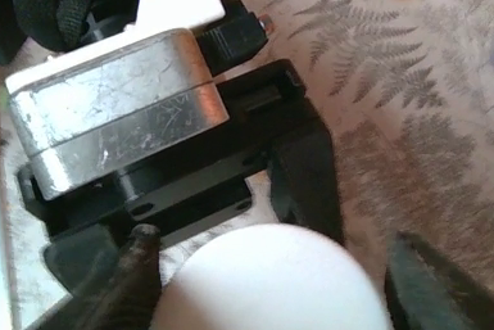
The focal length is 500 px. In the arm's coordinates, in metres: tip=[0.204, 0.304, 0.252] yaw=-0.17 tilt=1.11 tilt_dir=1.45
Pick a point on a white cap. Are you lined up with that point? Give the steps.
White cap: pixel (270, 312)
Going straight down, the gripper lands at: (275, 259)
Error right in the picture ≈ 0.000 m
Error up in the picture ≈ -0.013 m
Picture right, in the arm's axes = (cos(yaw), sin(yaw)) = (cos(-0.17), sin(-0.17)) = (0.986, -0.169)
Picture up, in the arm's axes = (-sin(yaw), cos(yaw)) = (0.169, 0.986)
Move = error right × picture right + error up × picture up = 0.000 × (0.986, -0.169) + (-0.013) × (0.169, 0.986) = (-0.002, -0.013) m
New position = tip + move = (0.204, 0.304) + (-0.002, -0.013) = (0.202, 0.291) m
Distance to move = √((-0.002)² + (-0.013)²) = 0.013 m
Lined up (within 0.02 m)? 0.013 < 0.02, so yes
